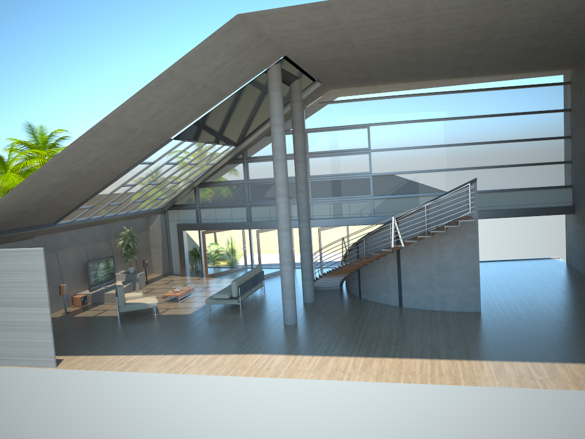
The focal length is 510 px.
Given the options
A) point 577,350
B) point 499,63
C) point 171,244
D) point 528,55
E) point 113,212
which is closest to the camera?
point 577,350

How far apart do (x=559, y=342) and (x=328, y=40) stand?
8572 mm

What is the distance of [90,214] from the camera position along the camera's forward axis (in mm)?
16473

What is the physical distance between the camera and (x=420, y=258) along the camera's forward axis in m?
14.2

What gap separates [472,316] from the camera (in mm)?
13421

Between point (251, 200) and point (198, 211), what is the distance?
252 centimetres

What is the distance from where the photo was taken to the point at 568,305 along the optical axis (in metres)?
13.8

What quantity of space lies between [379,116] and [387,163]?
1768 mm

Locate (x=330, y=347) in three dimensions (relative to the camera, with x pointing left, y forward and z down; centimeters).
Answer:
(-88, 1174, 296)

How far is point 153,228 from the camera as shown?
74.4ft

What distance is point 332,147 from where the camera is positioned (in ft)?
63.5

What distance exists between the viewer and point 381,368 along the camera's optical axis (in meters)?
10.3

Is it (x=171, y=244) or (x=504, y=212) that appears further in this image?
(x=171, y=244)

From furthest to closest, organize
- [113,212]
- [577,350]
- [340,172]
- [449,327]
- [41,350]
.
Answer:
1. [340,172]
2. [113,212]
3. [449,327]
4. [41,350]
5. [577,350]

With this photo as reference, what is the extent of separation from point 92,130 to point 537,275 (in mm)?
15024

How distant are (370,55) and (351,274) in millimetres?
6890

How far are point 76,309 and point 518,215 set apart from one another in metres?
15.9

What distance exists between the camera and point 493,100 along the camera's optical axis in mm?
18494

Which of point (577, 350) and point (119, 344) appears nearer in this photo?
point (577, 350)

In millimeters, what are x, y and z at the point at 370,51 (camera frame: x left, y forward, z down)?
(-2052, 13335, -4413)

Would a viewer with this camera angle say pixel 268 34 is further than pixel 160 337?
No

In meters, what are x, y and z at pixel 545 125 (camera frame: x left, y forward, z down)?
(-9.19, 18.43, -3.42)

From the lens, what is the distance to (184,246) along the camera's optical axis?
2167 cm
